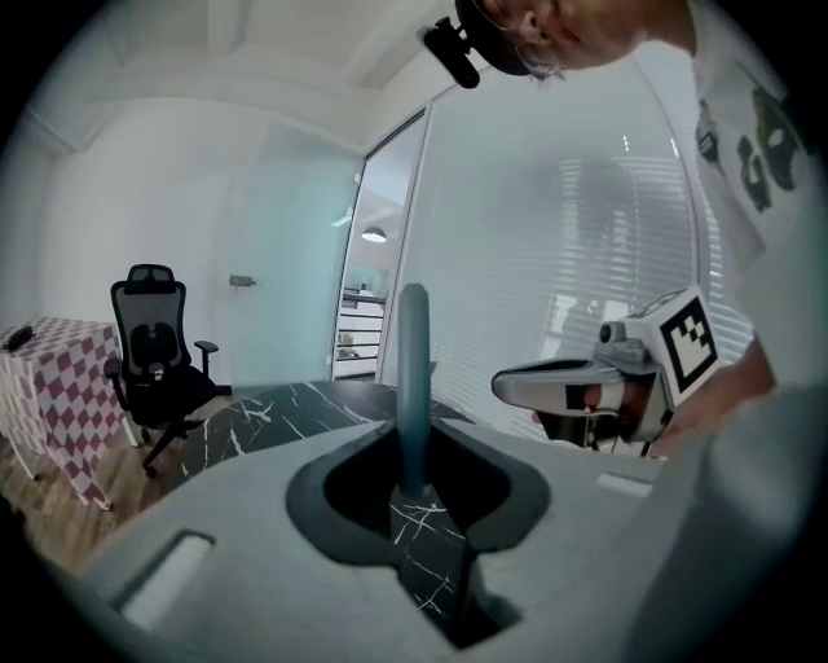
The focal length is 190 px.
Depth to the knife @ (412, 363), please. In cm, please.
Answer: 9.5 cm from the camera.
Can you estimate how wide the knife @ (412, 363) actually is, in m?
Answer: Around 0.016 m across.
